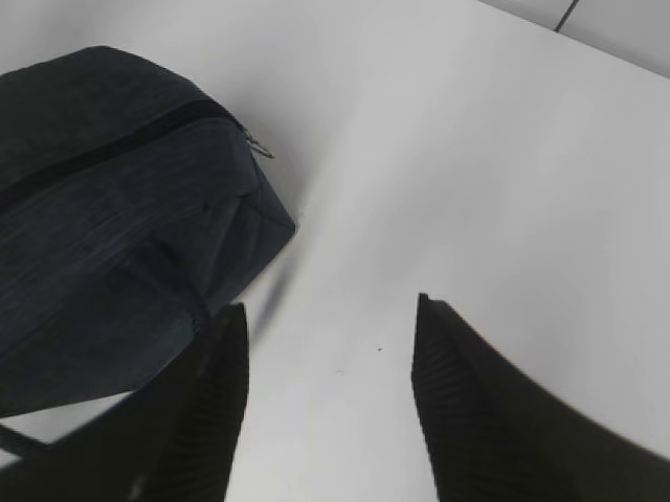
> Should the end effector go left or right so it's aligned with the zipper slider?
My answer: left.
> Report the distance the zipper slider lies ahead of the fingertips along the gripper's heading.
I'd say 13 inches.
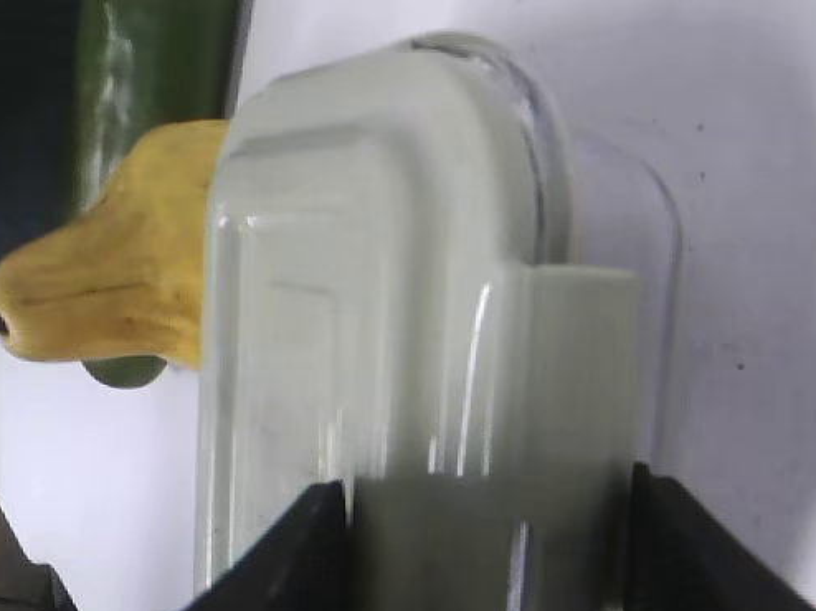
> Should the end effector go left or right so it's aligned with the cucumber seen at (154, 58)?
My answer: left.
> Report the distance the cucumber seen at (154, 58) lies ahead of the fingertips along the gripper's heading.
I'd say 7 inches.
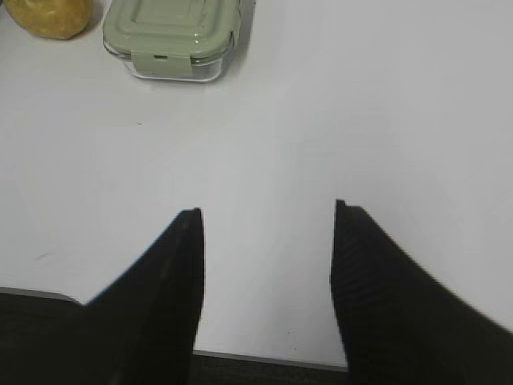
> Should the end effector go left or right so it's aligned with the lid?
My answer: left.
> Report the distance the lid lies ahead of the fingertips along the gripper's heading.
I'd say 12 inches.
